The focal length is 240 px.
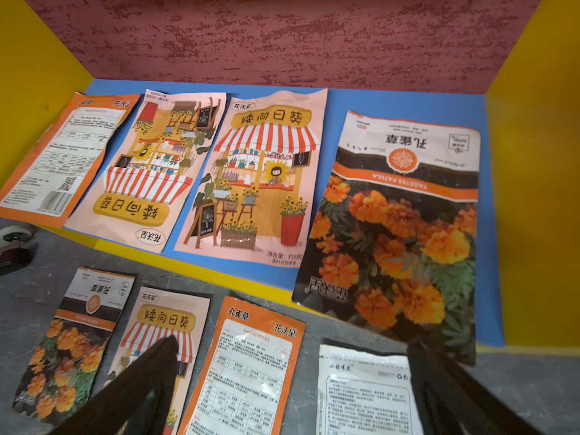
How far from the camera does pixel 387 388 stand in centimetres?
26.2

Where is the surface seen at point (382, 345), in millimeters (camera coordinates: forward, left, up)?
(282, -106, -136)

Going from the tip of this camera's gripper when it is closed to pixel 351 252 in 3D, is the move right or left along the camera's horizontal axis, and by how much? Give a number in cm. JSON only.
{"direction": "right", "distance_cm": 4.5}

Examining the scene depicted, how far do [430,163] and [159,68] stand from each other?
20.19 inches

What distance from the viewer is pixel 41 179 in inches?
10.53

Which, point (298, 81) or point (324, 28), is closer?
point (324, 28)

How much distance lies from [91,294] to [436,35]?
0.602 metres

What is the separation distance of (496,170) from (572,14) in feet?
0.291

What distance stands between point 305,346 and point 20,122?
417 millimetres

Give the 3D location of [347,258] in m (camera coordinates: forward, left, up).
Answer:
(0.177, -0.041, -0.027)

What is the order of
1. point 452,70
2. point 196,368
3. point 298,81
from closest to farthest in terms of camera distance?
1. point 196,368
2. point 452,70
3. point 298,81

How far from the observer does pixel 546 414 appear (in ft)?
0.777

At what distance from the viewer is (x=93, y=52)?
0.468m

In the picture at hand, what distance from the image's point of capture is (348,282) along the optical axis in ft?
0.555

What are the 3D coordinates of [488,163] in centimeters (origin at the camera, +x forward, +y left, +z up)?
(19.6, -15.9, 4.1)

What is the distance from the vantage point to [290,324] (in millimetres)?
303

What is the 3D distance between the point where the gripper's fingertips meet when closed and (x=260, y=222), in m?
0.119

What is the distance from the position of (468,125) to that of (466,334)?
161 millimetres

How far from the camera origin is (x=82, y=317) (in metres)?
0.351

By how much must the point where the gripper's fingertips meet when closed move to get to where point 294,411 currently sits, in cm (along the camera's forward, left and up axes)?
(17.3, -0.5, -14.8)

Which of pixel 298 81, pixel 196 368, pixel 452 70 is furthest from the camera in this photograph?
pixel 298 81

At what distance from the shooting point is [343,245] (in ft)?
0.596

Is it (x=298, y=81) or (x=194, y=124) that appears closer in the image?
(x=194, y=124)

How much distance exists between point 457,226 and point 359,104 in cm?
13.7

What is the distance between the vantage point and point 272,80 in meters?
0.439

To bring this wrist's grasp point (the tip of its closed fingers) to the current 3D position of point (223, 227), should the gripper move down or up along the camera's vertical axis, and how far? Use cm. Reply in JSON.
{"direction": "up", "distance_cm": 4.1}

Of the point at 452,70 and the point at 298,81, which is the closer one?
the point at 452,70
